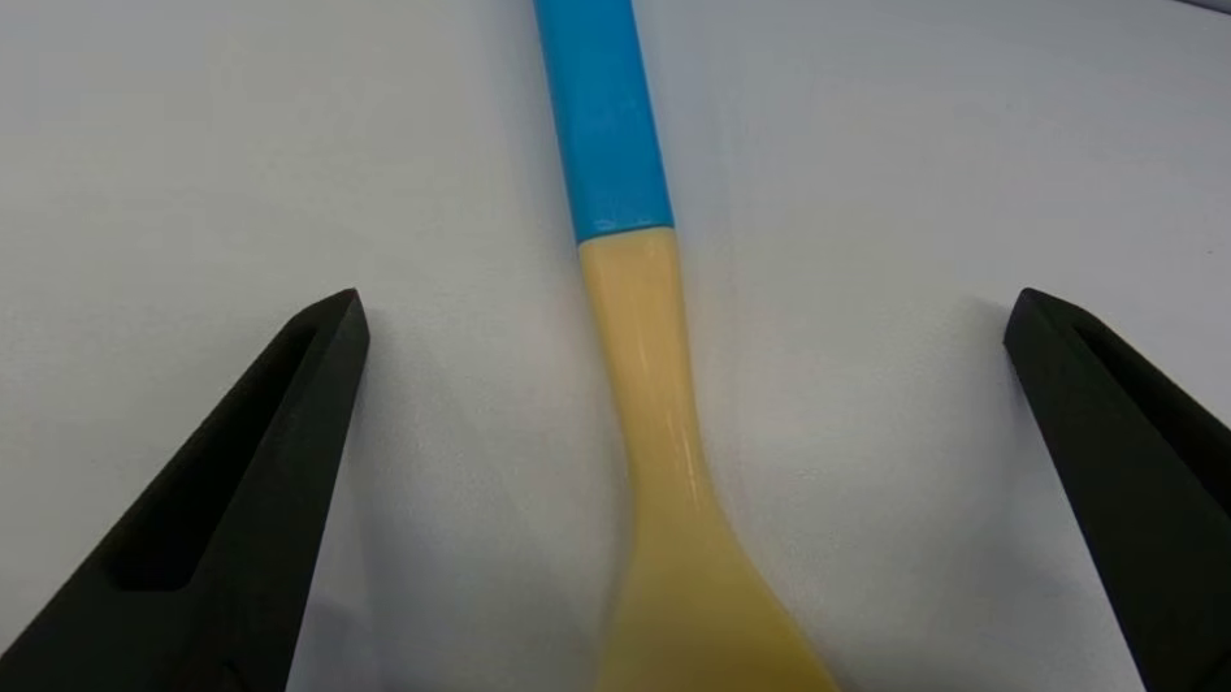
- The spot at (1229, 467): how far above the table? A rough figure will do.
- 4 cm
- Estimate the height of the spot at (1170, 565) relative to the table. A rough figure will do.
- 4 cm
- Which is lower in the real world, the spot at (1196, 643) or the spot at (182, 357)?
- The spot at (182, 357)
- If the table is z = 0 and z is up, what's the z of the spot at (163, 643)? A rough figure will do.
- 5 cm
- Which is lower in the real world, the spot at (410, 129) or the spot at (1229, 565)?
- The spot at (410, 129)
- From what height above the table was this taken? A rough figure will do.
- 12 cm
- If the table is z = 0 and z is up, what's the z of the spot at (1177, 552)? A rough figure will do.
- 4 cm
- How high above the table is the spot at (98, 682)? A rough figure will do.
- 5 cm
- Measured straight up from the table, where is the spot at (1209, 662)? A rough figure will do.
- 4 cm
